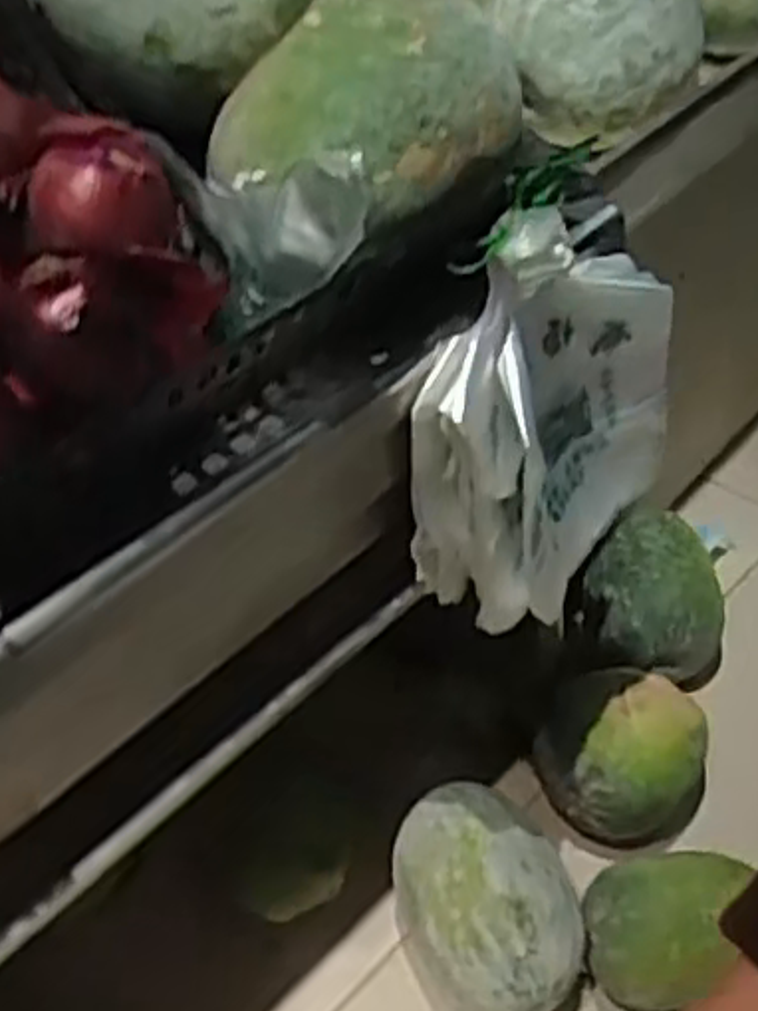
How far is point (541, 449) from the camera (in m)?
1.028
